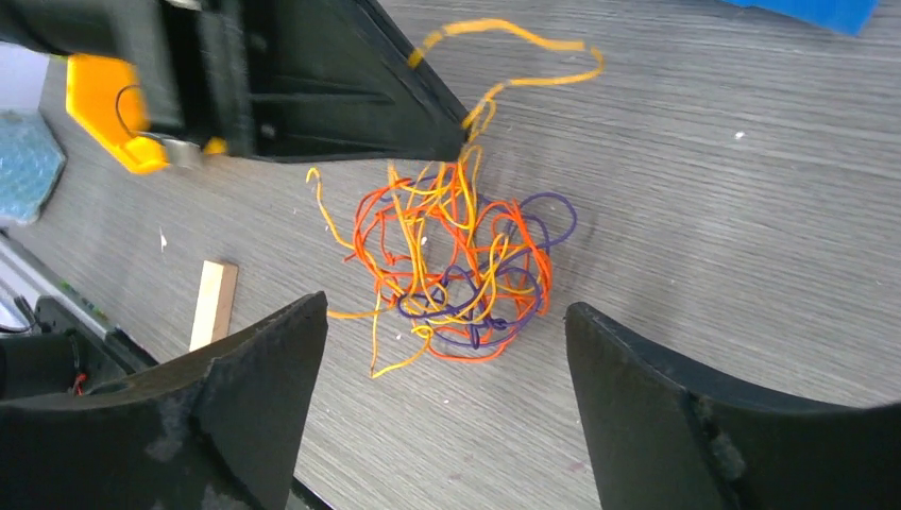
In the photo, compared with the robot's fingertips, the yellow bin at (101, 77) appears higher.
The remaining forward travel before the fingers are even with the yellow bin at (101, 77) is 26.2cm.
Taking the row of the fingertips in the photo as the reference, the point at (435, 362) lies below it.
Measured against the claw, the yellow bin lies left.
